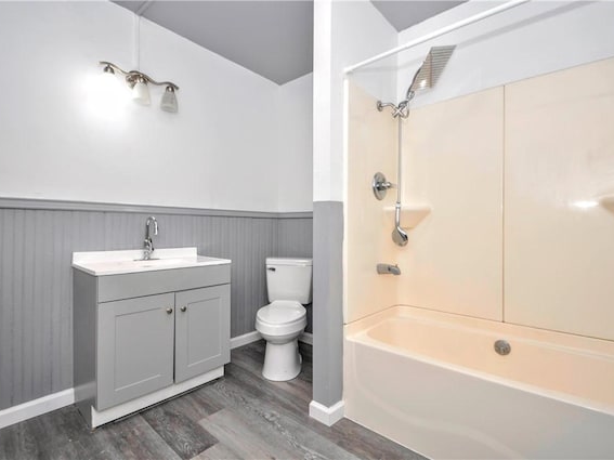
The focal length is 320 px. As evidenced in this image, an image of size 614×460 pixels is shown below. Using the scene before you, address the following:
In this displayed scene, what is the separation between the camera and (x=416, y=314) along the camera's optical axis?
2074 mm

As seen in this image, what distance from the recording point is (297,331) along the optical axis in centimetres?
211

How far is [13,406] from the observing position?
164cm

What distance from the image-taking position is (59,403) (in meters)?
1.77

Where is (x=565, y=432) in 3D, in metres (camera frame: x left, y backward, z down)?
(-0.87, -1.05, 0.68)

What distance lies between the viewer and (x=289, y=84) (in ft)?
9.84

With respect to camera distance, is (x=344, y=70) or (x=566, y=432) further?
(x=344, y=70)

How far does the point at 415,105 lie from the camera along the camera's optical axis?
2.12 meters

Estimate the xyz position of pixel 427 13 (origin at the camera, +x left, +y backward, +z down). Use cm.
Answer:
(-78, -204, -141)

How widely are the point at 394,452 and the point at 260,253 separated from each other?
6.11 feet

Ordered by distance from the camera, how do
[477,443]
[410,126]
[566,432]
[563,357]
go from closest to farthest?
[566,432] → [477,443] → [563,357] → [410,126]

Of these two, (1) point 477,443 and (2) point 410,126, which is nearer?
(1) point 477,443

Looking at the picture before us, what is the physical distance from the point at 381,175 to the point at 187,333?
152cm

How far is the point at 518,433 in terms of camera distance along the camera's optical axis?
3.74 ft

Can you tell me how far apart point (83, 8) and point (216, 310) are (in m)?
1.97

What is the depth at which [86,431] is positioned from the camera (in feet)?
5.14

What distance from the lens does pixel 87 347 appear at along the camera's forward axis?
166 centimetres

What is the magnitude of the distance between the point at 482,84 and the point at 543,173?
24.7 inches

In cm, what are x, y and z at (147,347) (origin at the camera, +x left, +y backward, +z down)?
(86, -172, 64)

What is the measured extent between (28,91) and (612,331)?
315 cm

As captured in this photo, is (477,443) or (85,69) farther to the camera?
(85,69)

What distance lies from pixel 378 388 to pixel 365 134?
4.54ft

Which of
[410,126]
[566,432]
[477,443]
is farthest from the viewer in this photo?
[410,126]
